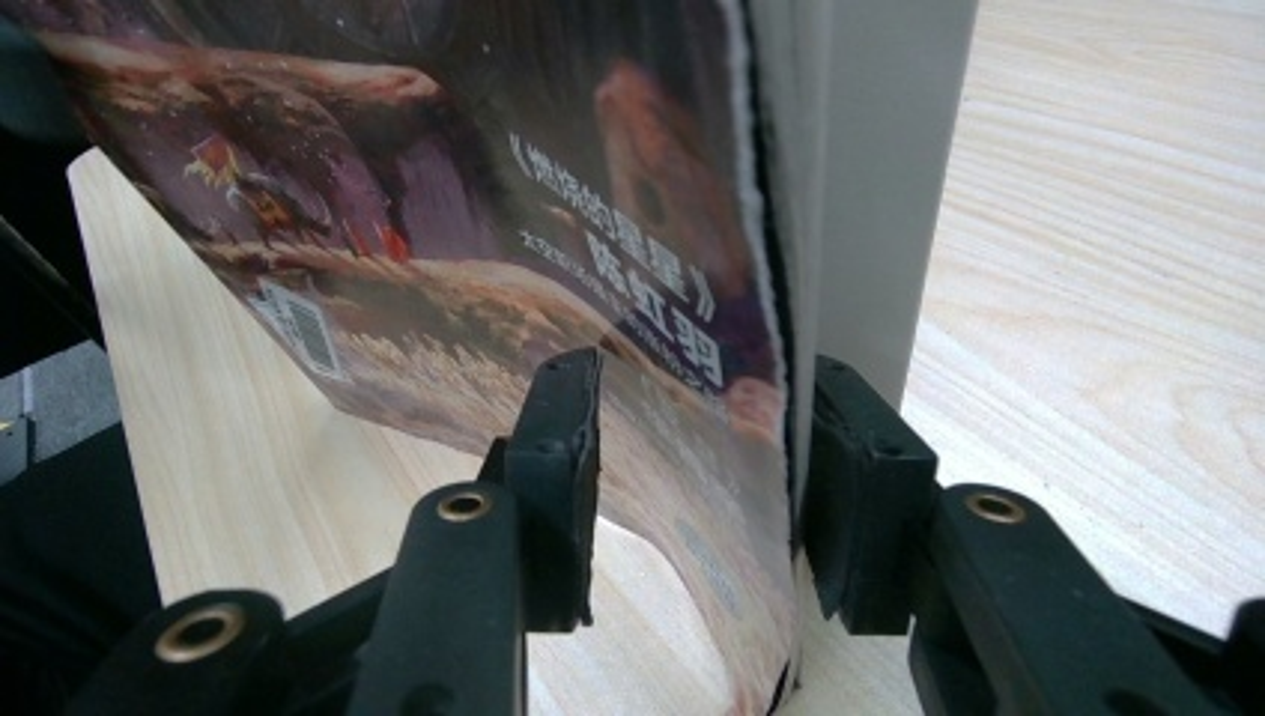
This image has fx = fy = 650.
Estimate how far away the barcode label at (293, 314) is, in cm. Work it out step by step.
True size ~ 3.4 cm
Edges: (262, 280), (339, 363)
Size in pixels = sqrt((339 - 262)**2 + (363 - 280)**2) = 113 px
Distance from the camera = focal length * true size / size in pixels = 650 * 3.4 / 113 = 19.6 cm
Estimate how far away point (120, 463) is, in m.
0.33
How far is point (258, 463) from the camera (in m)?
0.23
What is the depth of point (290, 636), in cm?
6.0
